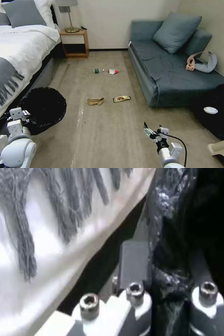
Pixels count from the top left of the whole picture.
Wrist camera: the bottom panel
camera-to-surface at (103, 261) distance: 0.477 meters.
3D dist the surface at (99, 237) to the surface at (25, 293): 0.150 meters.
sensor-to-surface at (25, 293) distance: 0.303 meters.
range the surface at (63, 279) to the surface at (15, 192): 0.114 meters.
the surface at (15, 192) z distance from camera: 0.293 meters.
